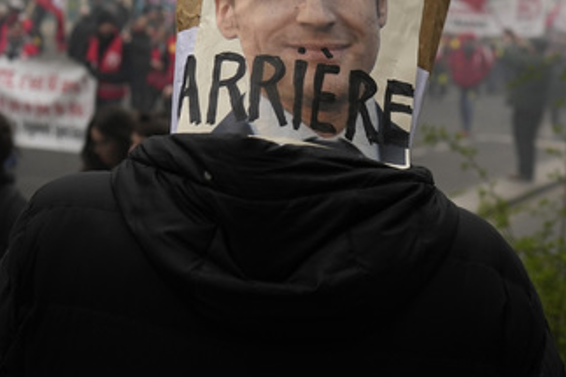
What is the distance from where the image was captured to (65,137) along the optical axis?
996 cm

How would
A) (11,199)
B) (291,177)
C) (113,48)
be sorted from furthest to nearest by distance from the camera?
(113,48)
(11,199)
(291,177)

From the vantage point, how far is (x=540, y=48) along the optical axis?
1476 centimetres

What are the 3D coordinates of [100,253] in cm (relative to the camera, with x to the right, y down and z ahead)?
(-25, 9, 144)

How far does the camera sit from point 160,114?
16.0 ft

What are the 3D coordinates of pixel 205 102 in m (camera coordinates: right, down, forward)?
(-0.11, -0.13, 1.52)

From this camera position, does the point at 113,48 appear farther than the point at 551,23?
No

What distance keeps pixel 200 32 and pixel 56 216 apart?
346 mm

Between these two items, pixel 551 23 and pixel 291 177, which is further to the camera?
pixel 551 23

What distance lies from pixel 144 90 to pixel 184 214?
12.0 metres

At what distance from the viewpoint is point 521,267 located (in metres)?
1.46

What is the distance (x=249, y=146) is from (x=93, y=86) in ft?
28.8

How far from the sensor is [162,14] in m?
17.7

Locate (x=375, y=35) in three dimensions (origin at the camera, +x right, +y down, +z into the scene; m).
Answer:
(0.14, -0.22, 1.50)

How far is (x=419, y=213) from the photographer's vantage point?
137 cm

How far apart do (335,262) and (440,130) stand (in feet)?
9.51

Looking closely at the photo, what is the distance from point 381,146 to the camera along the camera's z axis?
1.51 metres

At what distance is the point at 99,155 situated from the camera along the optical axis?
464 centimetres

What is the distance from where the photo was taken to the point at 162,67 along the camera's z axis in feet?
44.5

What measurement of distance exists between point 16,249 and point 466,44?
1370 cm

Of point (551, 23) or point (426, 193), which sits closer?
point (426, 193)

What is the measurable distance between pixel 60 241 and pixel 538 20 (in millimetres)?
13748

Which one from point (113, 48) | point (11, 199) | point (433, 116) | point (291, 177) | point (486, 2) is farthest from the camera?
point (433, 116)
